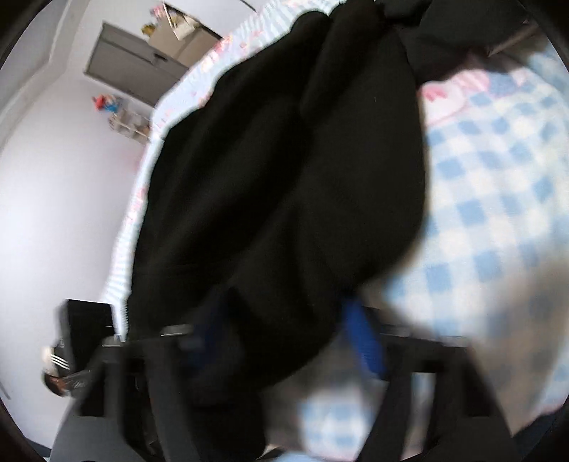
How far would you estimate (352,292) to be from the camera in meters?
0.096

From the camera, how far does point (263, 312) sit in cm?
9.5

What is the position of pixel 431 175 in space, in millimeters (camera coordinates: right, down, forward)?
(76, -29, 91)

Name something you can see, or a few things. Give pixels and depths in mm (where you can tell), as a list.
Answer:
- blue-checked bedding (498, 213)
- black jacket (285, 199)
- grey cabinet (135, 71): 1560 mm

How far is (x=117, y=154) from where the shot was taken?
187.0cm

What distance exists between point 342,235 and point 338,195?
0.065 ft

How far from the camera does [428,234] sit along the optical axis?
0.088m

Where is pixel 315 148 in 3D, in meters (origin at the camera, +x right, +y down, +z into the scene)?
(0.019, -0.048, 0.119)

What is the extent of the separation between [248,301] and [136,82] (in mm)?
3008

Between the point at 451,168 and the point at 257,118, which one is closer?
the point at 451,168

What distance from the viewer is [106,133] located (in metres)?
1.744

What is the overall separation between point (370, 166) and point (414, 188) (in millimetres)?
24

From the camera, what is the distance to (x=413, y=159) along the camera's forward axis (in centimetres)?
9.1

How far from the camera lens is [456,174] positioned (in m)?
0.088

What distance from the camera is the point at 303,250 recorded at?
0.336ft

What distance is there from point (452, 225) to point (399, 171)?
0.039 m

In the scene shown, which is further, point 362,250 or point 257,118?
point 257,118
